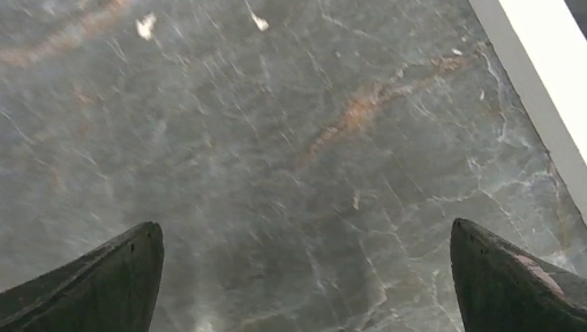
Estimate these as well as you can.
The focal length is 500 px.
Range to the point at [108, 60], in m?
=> Close to 0.208 metres.
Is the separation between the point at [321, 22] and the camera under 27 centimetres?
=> yes
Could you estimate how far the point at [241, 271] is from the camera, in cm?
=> Maybe 19.4 centimetres.
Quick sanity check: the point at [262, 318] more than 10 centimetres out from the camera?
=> yes
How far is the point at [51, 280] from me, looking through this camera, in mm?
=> Somewhere near 100 millimetres.
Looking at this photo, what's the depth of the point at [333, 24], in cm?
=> Its depth is about 21.4 centimetres.
